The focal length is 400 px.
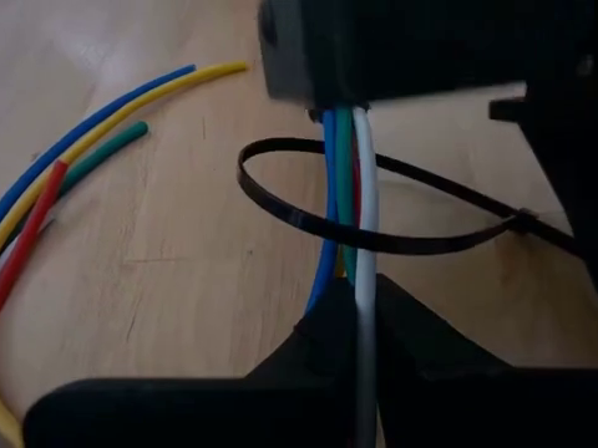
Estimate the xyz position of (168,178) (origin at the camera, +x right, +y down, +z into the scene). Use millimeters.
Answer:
(-54, -19, 170)

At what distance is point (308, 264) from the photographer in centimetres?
13.7

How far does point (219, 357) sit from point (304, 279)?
1.41 inches

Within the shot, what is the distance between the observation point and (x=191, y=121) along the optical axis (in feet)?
0.62

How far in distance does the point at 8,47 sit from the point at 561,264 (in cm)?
31.6

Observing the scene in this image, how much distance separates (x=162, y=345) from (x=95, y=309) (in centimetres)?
3.0

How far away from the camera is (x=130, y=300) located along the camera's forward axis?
0.14 m

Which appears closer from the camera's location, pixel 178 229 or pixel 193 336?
pixel 193 336

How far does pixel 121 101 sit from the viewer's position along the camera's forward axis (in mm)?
200

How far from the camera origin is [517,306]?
117mm

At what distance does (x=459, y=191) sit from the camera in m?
0.14

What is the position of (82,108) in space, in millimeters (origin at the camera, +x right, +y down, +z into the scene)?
(-108, -58, 207)

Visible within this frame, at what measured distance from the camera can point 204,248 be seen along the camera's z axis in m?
0.15

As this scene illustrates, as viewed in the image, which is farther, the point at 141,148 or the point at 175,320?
the point at 141,148

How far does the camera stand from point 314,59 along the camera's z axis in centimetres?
5.3

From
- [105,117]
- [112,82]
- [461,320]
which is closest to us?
[461,320]

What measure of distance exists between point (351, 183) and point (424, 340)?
0.05 meters
